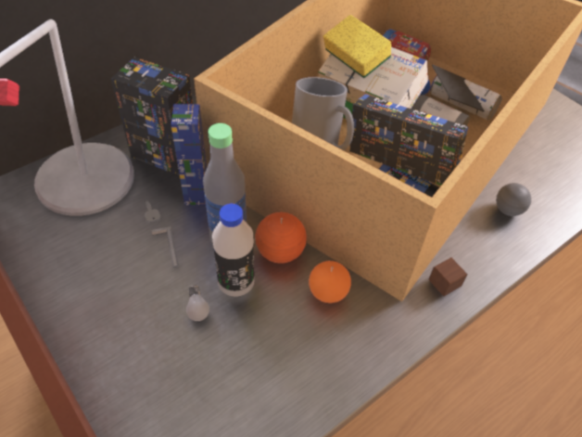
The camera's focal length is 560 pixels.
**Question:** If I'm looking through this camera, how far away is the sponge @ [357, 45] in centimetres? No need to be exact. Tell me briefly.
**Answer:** Somewhere near 99 cm.

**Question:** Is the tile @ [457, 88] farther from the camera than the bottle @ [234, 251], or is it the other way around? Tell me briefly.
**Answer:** The tile, I'd say.

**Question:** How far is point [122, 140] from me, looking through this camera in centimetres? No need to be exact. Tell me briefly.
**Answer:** Maybe 106 cm.

